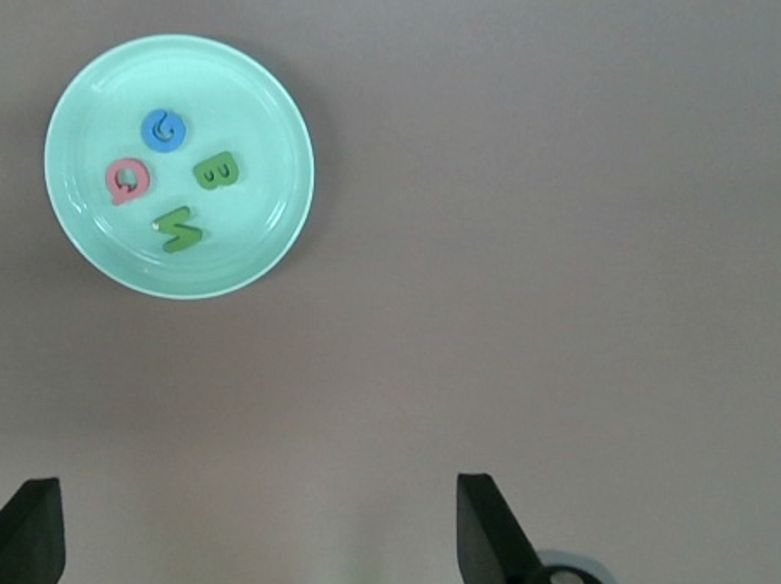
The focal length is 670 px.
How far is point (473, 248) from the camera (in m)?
0.543
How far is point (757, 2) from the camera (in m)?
0.489
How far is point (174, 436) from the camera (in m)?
0.590
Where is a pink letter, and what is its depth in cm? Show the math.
Location: (128, 180)
Opposite edges: (109, 187), (148, 168)
Size in the image = sqrt((148 - 109)^2 + (187 - 168)^2) = 43 px
True size: about 3.3 cm
Depth = focal length * true size / size in the image = 670 * 3.3 / 43 = 51.4 cm
